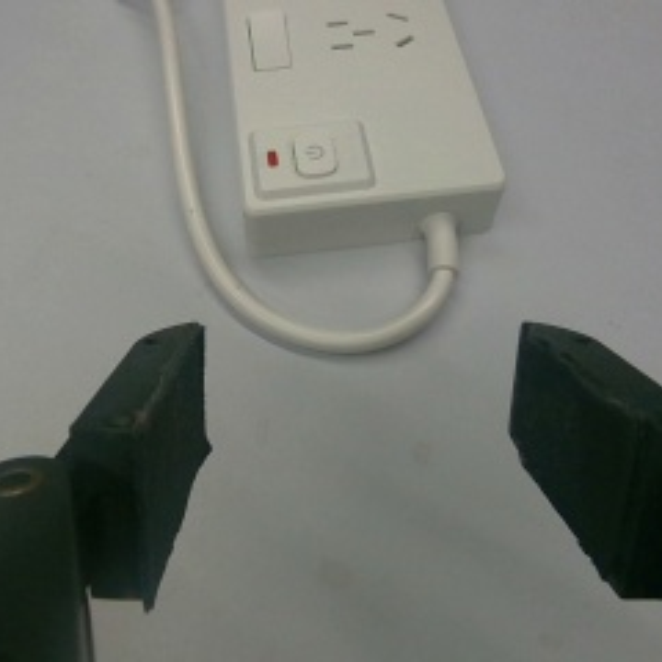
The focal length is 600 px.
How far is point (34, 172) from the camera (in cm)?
22.6
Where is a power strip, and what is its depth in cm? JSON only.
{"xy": [365, 142], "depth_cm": 19.9}
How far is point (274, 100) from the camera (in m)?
0.208
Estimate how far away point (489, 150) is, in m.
0.198
